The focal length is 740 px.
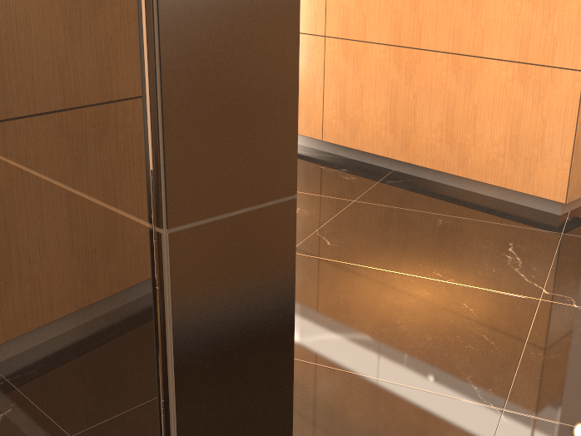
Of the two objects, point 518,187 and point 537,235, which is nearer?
point 537,235

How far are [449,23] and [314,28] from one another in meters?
1.28

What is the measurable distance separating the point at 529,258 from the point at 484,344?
107 centimetres

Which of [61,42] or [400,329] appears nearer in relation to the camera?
[61,42]

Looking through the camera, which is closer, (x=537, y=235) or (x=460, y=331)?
(x=460, y=331)

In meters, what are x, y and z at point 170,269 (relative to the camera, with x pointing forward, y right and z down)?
(1.67, -0.27, 0.11)

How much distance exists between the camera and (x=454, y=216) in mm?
4581

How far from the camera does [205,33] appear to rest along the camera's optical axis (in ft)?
5.17

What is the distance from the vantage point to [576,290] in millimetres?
3561

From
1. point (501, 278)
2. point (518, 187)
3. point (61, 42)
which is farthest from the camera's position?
point (518, 187)

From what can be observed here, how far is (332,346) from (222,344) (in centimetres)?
126

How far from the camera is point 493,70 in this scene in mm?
4695

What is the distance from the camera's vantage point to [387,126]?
545 centimetres

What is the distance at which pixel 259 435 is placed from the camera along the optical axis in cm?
204

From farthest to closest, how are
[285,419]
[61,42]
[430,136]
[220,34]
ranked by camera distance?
[430,136], [285,419], [220,34], [61,42]

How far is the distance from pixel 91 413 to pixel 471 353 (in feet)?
5.92

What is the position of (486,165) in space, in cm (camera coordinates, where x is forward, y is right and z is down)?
(489, 132, -35)

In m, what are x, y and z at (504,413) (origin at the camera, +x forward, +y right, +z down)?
(2.59, 0.76, 0.70)

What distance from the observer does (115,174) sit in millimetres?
1526

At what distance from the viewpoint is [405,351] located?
9.84ft

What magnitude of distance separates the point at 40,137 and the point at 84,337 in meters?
0.43

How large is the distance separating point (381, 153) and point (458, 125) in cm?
74

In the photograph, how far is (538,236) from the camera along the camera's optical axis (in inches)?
168
